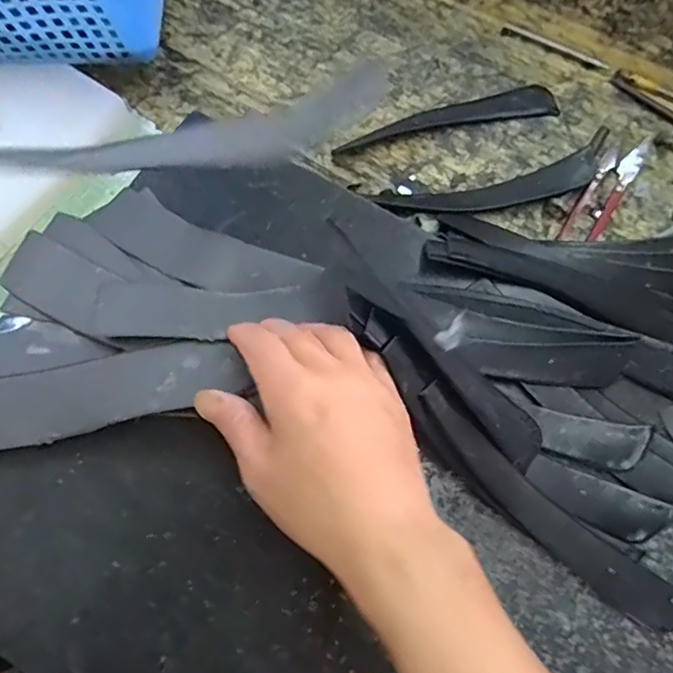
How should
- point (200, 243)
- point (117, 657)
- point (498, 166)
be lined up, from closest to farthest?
point (117, 657) < point (200, 243) < point (498, 166)

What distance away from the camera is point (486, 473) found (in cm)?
28.9

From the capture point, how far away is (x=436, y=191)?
38.1 cm

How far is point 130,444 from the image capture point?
0.954 feet

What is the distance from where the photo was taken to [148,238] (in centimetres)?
32.0

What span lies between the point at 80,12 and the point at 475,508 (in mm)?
348

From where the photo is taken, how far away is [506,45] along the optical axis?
16.71 inches

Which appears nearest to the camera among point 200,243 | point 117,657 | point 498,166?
point 117,657

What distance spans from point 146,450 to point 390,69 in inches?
12.46

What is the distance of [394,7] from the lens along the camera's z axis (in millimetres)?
435

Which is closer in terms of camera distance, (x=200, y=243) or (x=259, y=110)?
(x=200, y=243)

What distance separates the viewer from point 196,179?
1.115ft

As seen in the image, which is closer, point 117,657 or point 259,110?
point 117,657

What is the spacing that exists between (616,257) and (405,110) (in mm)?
177

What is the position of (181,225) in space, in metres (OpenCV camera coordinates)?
(-0.090, -0.065, 0.324)

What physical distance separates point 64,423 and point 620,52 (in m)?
0.438

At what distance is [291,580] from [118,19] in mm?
325

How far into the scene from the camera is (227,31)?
0.420 metres

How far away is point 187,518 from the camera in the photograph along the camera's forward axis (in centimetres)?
28.0

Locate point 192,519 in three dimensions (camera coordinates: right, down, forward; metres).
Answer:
(-0.073, 0.092, 0.280)

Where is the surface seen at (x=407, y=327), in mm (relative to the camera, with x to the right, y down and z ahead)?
(37, -5, 288)

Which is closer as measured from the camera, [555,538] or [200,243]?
[555,538]

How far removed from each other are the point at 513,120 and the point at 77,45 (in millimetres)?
293
